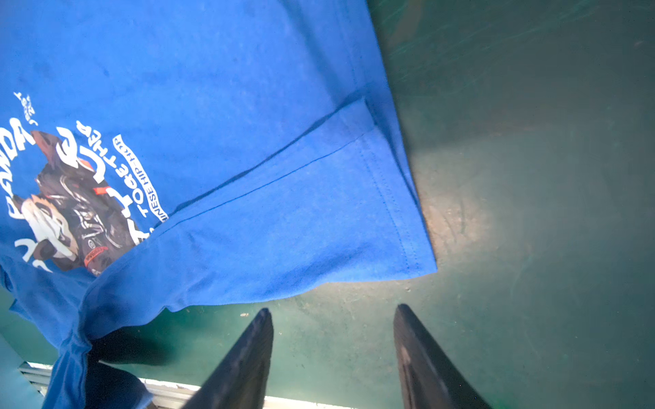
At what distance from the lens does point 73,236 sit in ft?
0.87

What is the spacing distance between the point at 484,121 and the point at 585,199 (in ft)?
0.23

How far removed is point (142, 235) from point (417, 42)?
285 millimetres

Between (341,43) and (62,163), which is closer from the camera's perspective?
(341,43)

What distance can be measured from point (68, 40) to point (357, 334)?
0.33m

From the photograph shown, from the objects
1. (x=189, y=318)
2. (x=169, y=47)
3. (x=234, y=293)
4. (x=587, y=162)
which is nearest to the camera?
(x=587, y=162)

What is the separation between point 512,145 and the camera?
0.13m

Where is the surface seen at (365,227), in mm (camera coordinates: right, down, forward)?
(27, 22, 165)

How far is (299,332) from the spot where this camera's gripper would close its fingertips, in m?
0.16

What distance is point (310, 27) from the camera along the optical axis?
0.13 m

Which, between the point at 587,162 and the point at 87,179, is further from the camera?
the point at 87,179

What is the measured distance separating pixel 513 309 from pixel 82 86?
373 mm

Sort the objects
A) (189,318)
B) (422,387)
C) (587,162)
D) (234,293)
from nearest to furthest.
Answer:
(422,387) → (587,162) → (234,293) → (189,318)

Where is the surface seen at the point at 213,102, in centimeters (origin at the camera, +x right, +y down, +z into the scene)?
(-8.2, -6.2, 16.4)

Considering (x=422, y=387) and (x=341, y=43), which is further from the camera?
(x=341, y=43)

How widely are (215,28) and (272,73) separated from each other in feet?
0.15

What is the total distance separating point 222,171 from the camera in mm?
181

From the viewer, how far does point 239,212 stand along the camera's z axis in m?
0.19

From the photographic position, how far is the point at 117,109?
18.8 cm

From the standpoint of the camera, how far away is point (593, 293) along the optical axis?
145 mm

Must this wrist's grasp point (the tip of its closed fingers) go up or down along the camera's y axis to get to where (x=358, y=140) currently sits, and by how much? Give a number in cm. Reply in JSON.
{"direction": "up", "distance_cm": 8.3}

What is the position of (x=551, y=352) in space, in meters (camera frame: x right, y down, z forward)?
(0.163, 0.108, 0.167)

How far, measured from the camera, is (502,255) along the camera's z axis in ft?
0.50

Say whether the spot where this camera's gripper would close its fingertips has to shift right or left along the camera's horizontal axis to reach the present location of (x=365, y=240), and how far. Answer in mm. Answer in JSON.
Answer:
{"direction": "right", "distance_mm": 29}

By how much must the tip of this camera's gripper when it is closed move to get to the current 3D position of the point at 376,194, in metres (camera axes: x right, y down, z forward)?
(0.034, -0.051, 0.061)

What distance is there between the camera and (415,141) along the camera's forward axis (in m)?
0.14

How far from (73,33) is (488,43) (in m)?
0.28
